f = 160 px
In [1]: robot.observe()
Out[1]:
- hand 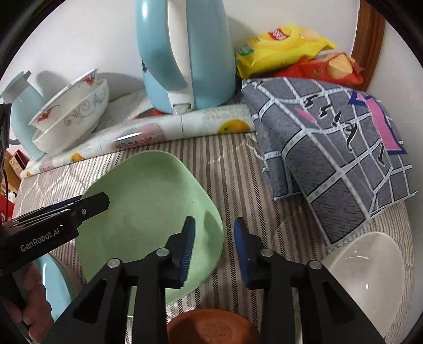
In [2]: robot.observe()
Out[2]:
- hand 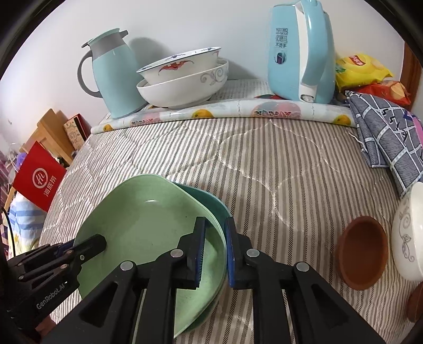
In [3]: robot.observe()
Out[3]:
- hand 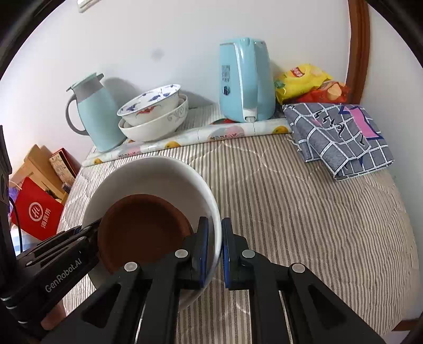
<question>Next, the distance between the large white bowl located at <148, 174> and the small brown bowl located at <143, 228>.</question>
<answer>4.9 cm</answer>
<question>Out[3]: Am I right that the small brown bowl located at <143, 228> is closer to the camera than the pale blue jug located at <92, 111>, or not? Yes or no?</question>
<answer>Yes</answer>
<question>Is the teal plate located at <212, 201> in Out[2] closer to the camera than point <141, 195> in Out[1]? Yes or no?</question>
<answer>Yes</answer>
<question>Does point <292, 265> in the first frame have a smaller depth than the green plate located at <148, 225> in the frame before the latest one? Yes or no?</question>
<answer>Yes</answer>
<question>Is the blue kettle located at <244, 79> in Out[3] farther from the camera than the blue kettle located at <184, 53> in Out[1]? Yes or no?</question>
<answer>Yes</answer>
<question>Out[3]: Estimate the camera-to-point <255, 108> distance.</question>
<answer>32.4 cm</answer>
